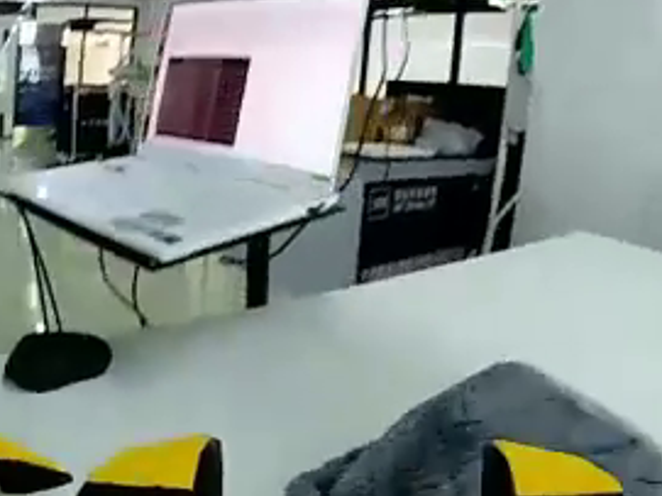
Compute the depth of the spot at 472,182 in camera coordinates. Measure in metres. Answer in JSON.
Answer:
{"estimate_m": 2.6}
depth check: the spot at 6,404 vs the spot at 575,206, which is farther
Answer in JSON.
Answer:
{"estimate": "spot at 575,206"}
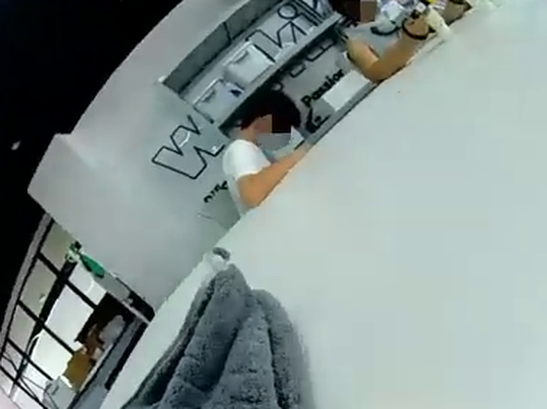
Compute the depth of the spot at 180,159 in camera coordinates. Measure in metres. Answer in JSON.
Answer:
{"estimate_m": 2.7}
depth check: the spot at 32,285 vs the spot at 123,166, which is farther
Answer in JSON.
Answer:
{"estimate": "spot at 32,285"}
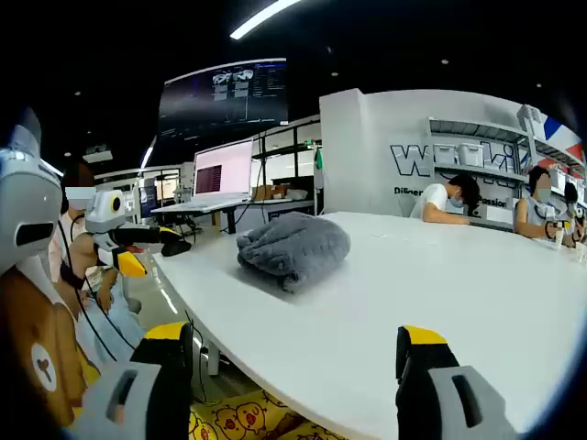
Compute the depth of the spot at 194,270 in camera coordinates. Measure in metres. Answer in JSON.
Answer:
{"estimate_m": 0.4}
depth check: the spot at 318,292 vs the spot at 248,268, which is farther
Answer in JSON.
Answer:
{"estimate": "spot at 248,268"}
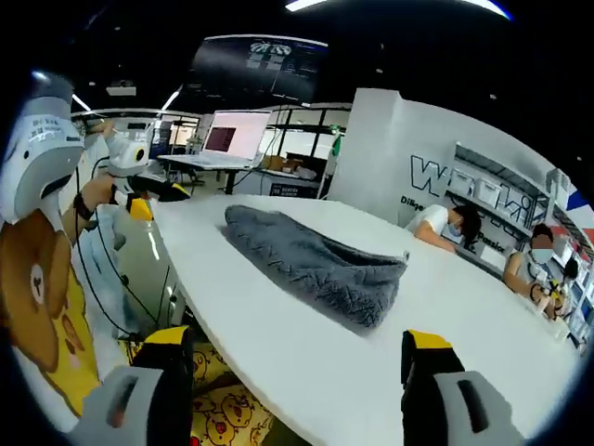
Compute the depth of the spot at 401,189 in camera coordinates. Measure in metres. Answer in JSON.
Answer:
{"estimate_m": 2.4}
depth check: the spot at 421,119 vs the spot at 349,239, which is farther
Answer in JSON.
Answer:
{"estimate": "spot at 421,119"}
